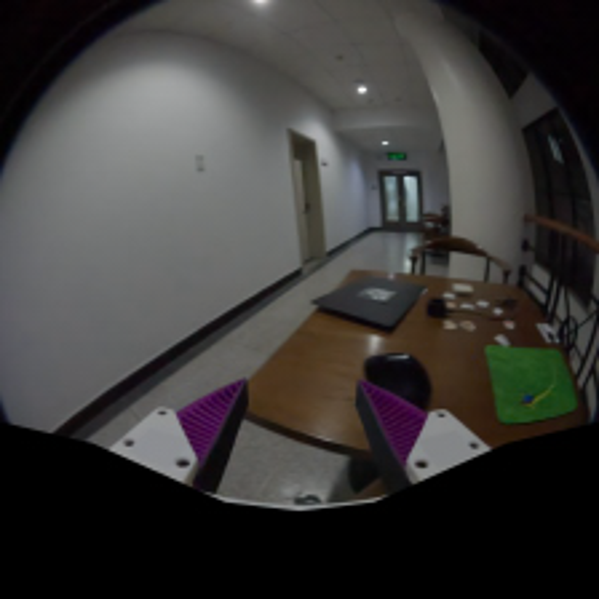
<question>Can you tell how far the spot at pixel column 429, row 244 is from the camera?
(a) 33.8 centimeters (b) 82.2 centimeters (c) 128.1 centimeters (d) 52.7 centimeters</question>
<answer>c</answer>
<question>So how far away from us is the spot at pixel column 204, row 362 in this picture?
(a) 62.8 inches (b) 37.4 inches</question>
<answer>a</answer>
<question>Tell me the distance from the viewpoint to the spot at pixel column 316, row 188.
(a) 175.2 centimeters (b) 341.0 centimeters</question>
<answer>b</answer>
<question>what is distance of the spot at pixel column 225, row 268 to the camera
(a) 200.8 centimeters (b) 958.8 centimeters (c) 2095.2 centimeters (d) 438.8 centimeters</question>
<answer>a</answer>
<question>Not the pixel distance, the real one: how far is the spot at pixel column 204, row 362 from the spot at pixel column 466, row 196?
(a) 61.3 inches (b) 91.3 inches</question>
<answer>b</answer>
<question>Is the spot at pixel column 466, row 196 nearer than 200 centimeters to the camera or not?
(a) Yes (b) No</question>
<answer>a</answer>
